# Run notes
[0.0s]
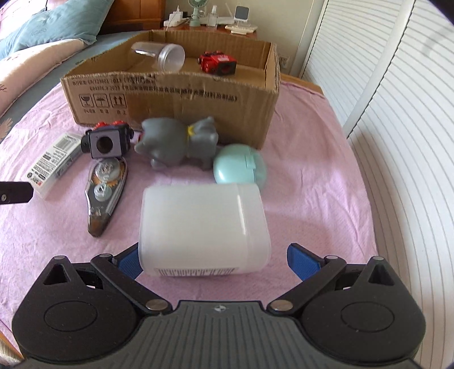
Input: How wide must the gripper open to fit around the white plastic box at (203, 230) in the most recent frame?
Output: 8.4 centimeters
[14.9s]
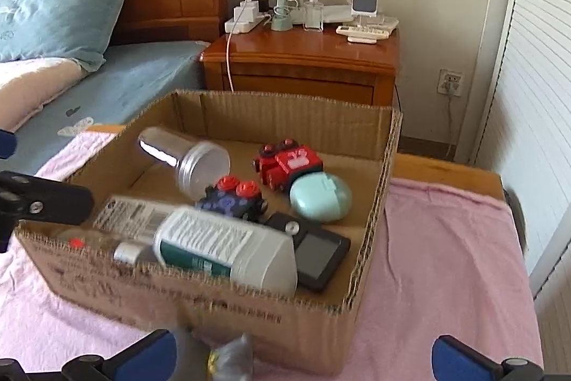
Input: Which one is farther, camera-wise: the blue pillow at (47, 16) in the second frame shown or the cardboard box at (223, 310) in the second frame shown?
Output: the blue pillow
